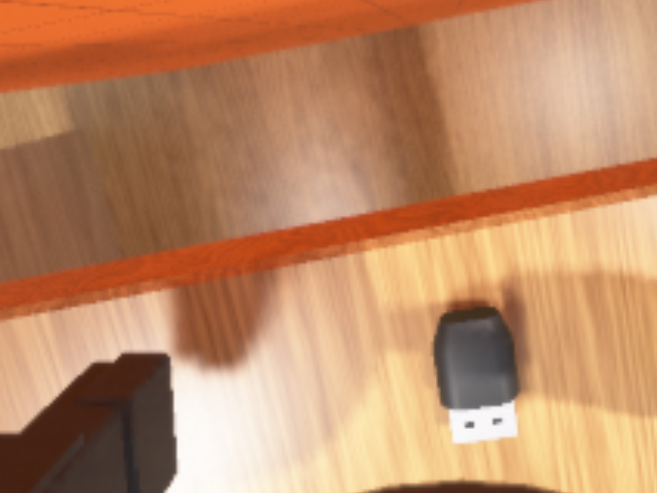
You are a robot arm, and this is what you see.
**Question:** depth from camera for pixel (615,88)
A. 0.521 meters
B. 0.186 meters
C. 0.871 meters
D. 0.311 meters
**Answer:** C

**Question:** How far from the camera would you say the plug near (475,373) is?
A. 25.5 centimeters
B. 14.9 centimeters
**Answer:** B

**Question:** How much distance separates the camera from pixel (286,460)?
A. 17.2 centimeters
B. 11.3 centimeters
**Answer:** A

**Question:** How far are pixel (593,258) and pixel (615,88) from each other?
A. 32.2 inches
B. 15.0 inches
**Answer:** A

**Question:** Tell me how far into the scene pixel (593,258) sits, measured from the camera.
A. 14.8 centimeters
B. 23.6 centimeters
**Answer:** A

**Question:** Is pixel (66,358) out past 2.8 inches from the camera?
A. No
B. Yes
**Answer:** B

